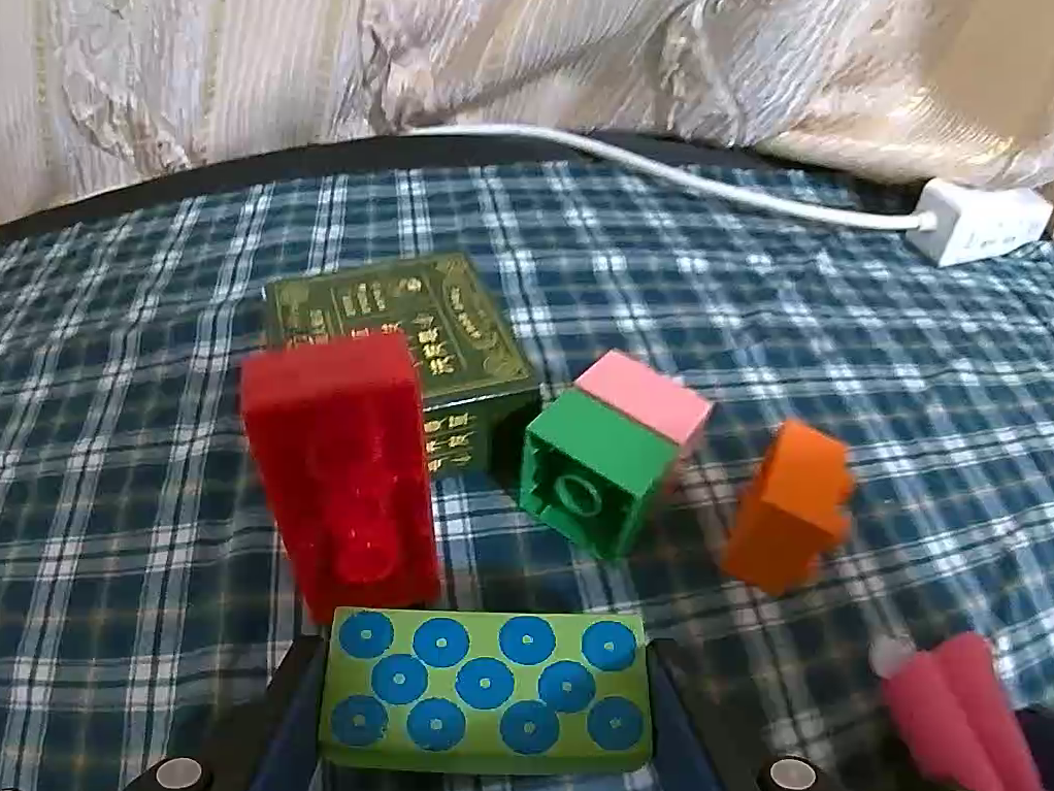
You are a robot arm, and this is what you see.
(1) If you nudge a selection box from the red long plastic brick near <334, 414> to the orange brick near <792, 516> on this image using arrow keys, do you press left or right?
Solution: Right.
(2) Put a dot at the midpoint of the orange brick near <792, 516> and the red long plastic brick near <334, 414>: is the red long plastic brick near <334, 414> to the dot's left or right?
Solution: Left.
